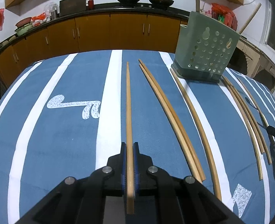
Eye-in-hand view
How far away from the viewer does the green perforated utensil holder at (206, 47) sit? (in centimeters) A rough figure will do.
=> 18 cm
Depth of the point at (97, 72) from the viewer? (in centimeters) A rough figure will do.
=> 23 cm
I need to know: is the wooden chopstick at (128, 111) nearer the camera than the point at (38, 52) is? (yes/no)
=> yes
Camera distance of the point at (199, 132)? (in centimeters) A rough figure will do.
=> 15 cm
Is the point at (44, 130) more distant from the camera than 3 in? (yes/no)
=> yes
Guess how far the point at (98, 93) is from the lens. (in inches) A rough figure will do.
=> 7 in
